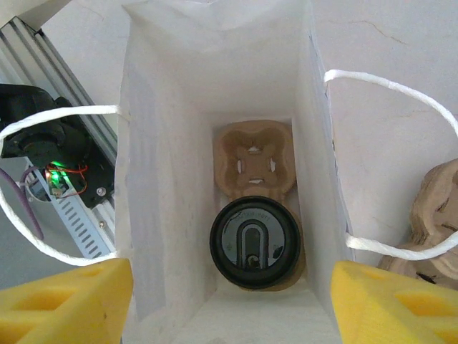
Question: Checking alignment with the white paper bag @ (164,179): does the arm go left or right?
Answer: Left.

Question: Checking alignment with the brown cup tray @ (255,161): does the arm go left or right?
Answer: Right.

Question: Checking alignment with the takeout coffee @ (255,244): does the arm go left or right?
Answer: Right.

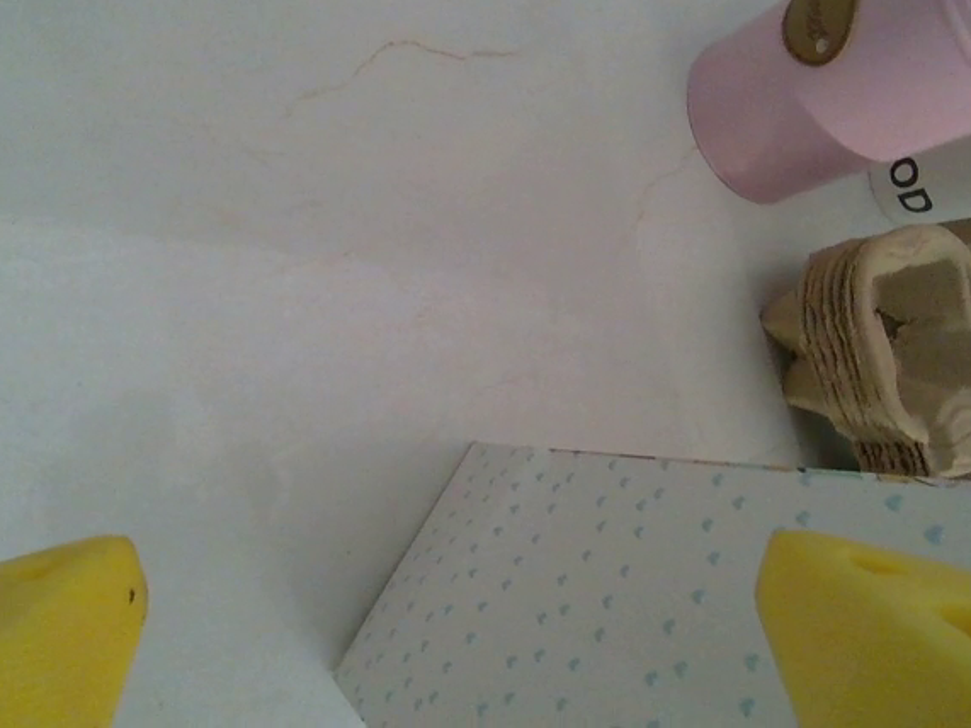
Question: Checking alignment with the pink tube @ (830,65): does the arm go left or right?
Answer: Right.

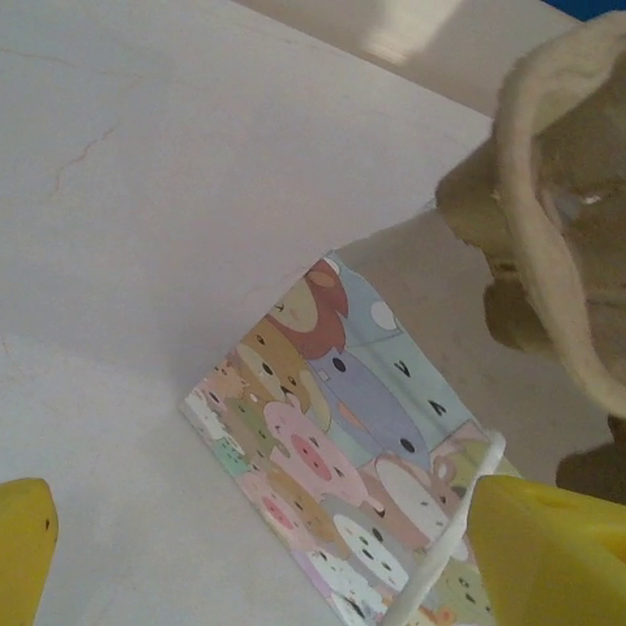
Question: Checking alignment with the held tray @ (586,222): does the arm go left or right?
Answer: Right.

